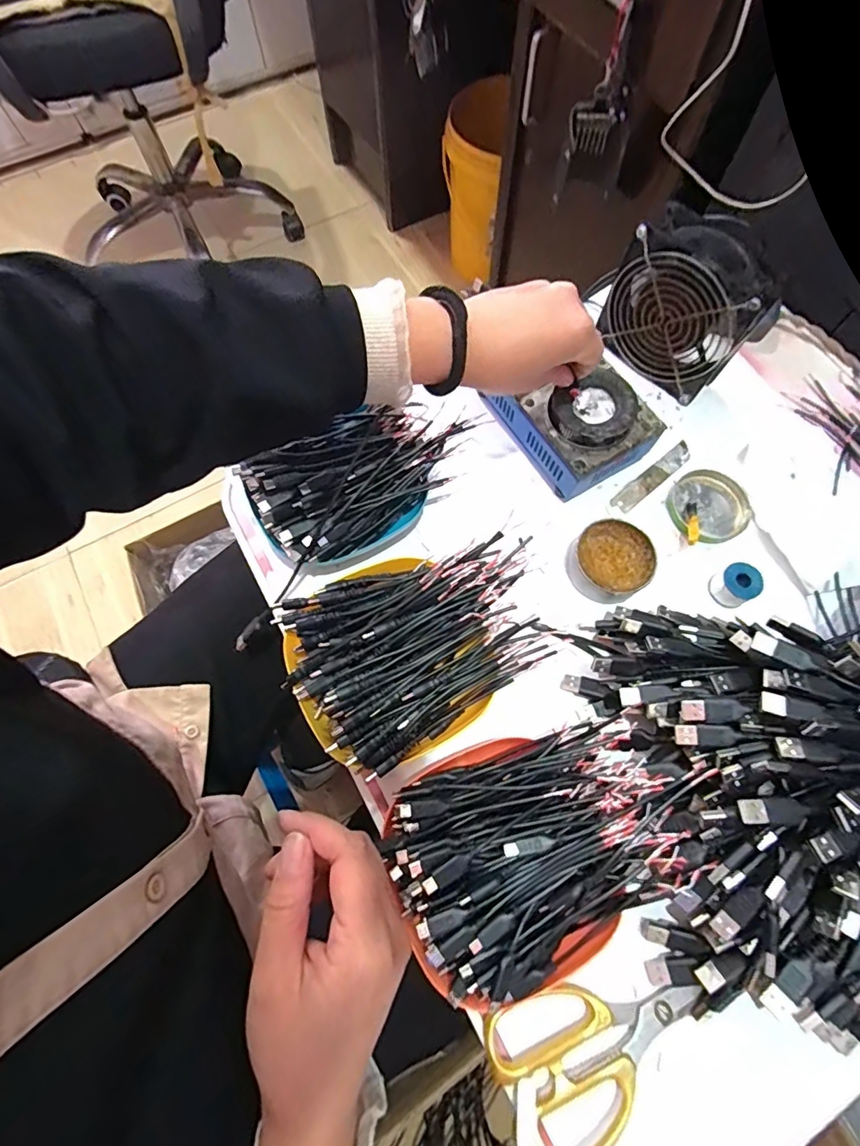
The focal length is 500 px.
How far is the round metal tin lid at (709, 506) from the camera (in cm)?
43.5
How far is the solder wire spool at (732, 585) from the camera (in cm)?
39.9
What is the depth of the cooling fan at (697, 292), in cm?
43.7
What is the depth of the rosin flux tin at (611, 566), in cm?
40.6
